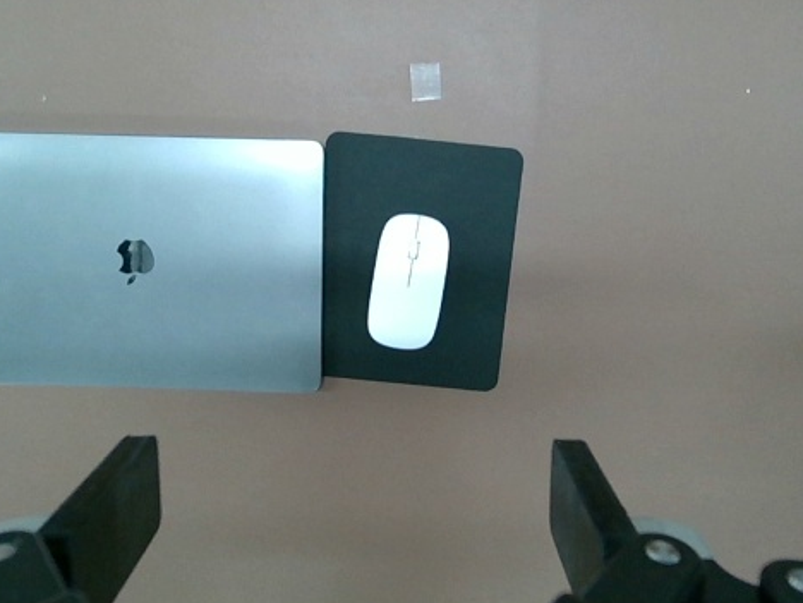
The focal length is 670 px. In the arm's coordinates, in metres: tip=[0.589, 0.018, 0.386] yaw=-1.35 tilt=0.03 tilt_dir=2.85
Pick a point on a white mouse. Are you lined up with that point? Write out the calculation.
White mouse: pixel (414, 248)
Going straight down, the gripper lands at: (393, 225)
Error right in the picture ~ 0.016 m
Error up in the picture ~ -0.018 m
Picture right, in the arm's axes = (cos(yaw), sin(yaw)) = (cos(-1.35), sin(-1.35)) = (0.219, -0.976)
Picture up, in the arm's axes = (-sin(yaw), cos(yaw)) = (0.976, 0.219)
Move = error right * picture right + error up * picture up = 0.016 * (0.219, -0.976) + (-0.018) * (0.976, 0.219) = (-0.014, -0.020) m
Target = tip + move = (0.589, 0.018) + (-0.014, -0.020) = (0.575, -0.002) m
Length of the move = sqrt((-0.014)**2 + (-0.020)**2) = 0.024 m
Lined up (within 0.02 m)? 0.024 >= 0.02, so no
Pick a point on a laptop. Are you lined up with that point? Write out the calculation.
Laptop: pixel (127, 260)
Going straight down, the gripper lands at: (393, 225)
Error right in the picture ~ -0.216 m
Error up in the picture ~ -0.023 m
Picture right, in the arm's axes = (cos(yaw), sin(yaw)) = (cos(-1.35), sin(-1.35)) = (0.219, -0.976)
Picture up, in the arm's axes = (-sin(yaw), cos(yaw)) = (0.976, 0.219)
Move = error right * picture right + error up * picture up = -0.216 * (0.219, -0.976) + (-0.023) * (0.976, 0.219) = (-0.070, 0.206) m
Target = tip + move = (0.589, 0.018) + (-0.070, 0.206) = (0.519, 0.224) m
Length of the move = sqrt((-0.070)**2 + 0.206**2) = 0.218 m
Lined up (within 0.02 m)? 0.218 >= 0.02, so no
